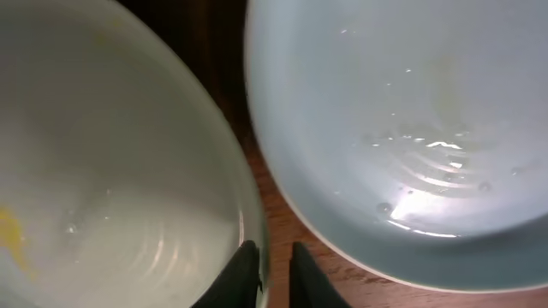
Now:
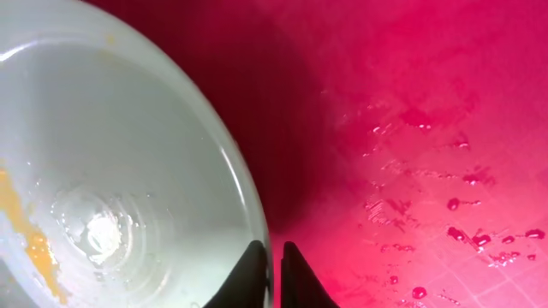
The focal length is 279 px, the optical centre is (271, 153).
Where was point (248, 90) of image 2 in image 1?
out of view
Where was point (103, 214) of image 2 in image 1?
out of view
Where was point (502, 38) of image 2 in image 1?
out of view
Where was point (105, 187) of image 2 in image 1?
out of view
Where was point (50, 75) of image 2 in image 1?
out of view
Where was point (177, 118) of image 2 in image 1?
out of view
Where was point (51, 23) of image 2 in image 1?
out of view
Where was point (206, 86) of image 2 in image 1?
out of view
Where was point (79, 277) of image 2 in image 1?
out of view
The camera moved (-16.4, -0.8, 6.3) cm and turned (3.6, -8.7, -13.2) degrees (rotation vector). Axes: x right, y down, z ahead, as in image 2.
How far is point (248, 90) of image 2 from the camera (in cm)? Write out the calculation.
Match in image 1: out of view, so can't triangulate
Depth by eye ≈ 10.1 cm
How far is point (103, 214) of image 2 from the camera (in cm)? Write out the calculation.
Match in image 1: out of view, so can't triangulate
Depth by eye ≈ 12.4 cm
